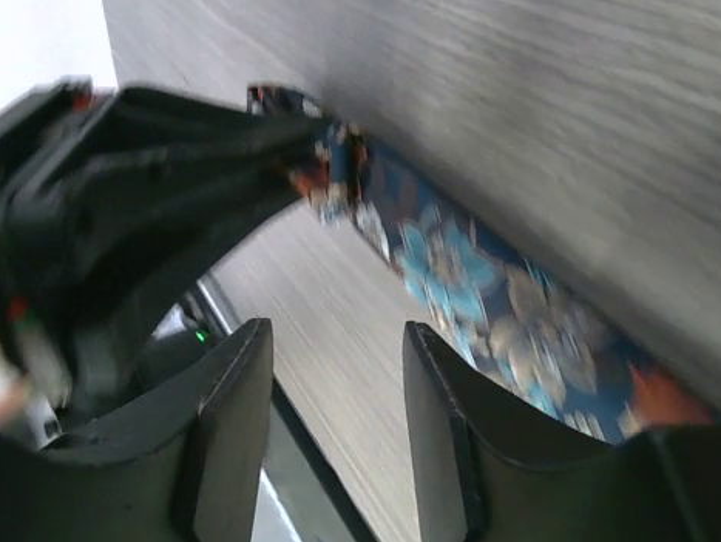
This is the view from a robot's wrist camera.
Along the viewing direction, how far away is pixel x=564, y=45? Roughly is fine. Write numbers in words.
fourteen centimetres
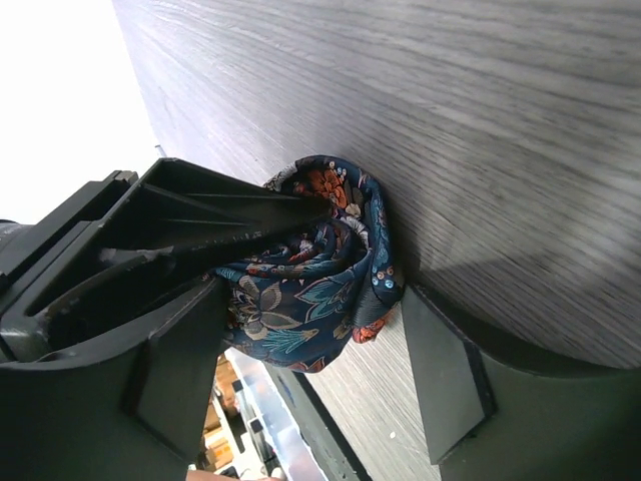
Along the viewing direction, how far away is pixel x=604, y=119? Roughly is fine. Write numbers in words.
seven centimetres
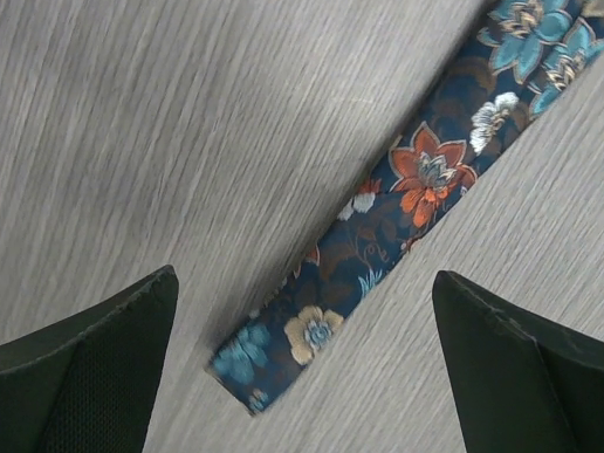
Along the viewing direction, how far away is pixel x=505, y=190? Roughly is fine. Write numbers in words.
twenty centimetres
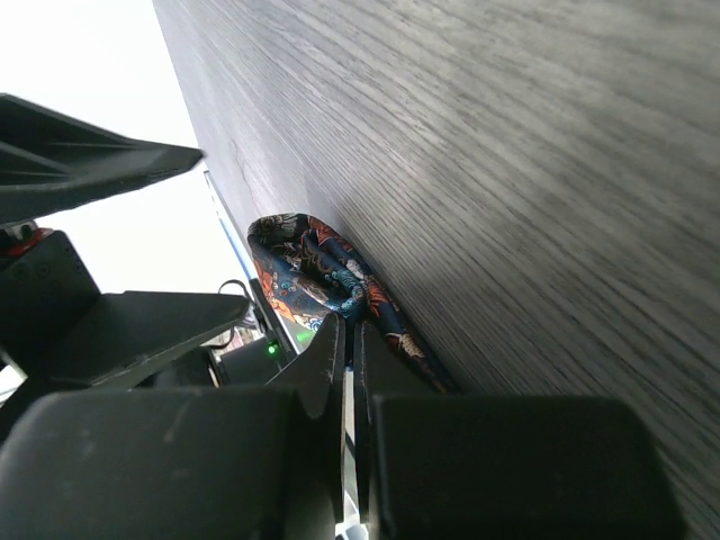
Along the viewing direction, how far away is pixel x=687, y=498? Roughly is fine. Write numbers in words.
six centimetres
